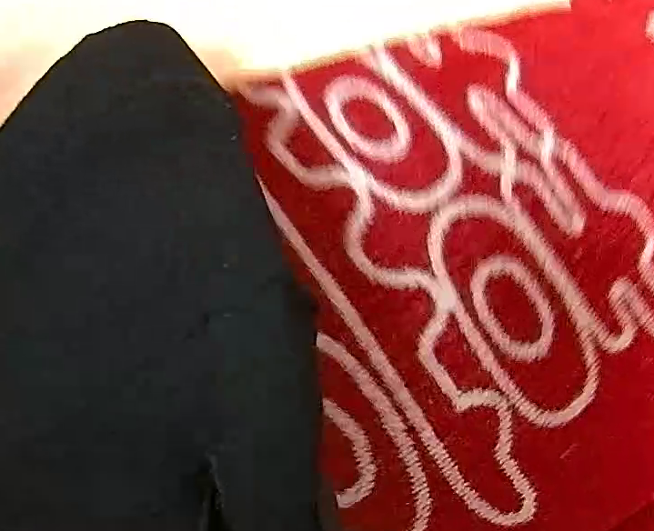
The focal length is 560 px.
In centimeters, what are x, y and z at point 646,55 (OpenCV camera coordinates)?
(15.7, -10.7, 22.8)

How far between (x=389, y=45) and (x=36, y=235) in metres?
0.146

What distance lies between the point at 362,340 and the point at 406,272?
0.086 feet

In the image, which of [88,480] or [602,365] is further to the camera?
[602,365]

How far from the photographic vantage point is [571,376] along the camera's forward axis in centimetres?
17.0

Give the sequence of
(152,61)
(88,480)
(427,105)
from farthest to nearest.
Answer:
(427,105)
(152,61)
(88,480)

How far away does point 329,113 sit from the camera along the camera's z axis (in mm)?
194

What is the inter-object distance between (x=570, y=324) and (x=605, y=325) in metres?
0.015

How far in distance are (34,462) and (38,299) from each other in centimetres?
4.9

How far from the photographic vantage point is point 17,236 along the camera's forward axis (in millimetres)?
159

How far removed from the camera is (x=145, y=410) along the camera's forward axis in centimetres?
13.7

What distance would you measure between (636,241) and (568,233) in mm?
31

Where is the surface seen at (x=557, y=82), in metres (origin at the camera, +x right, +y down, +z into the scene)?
(0.096, -0.078, 0.210)

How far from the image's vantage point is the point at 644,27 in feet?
0.777

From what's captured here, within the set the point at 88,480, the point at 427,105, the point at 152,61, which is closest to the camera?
the point at 88,480

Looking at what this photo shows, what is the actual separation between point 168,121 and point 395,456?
12.0 centimetres

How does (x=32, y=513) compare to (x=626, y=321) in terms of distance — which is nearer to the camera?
(x=32, y=513)

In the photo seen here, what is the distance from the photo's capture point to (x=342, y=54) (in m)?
0.204

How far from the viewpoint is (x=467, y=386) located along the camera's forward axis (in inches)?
6.55

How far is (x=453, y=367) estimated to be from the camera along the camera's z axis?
0.168 m

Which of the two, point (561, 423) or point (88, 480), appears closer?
point (88, 480)

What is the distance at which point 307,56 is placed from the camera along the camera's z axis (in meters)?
0.203

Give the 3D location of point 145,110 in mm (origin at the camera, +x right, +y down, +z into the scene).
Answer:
(-53, -48, 158)
